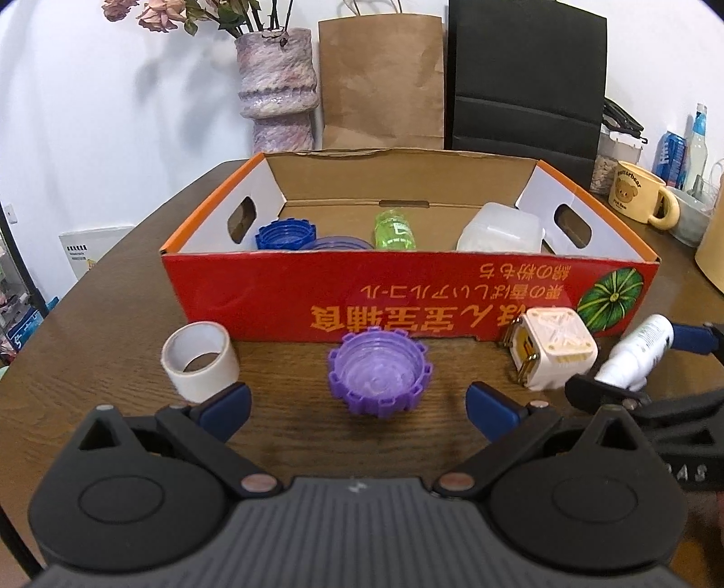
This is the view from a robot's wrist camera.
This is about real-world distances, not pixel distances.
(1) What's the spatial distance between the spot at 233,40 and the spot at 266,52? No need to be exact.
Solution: Around 189 millimetres.
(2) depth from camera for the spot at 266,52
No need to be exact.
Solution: Around 396 millimetres.
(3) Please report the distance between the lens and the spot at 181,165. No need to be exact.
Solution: Around 660 millimetres.
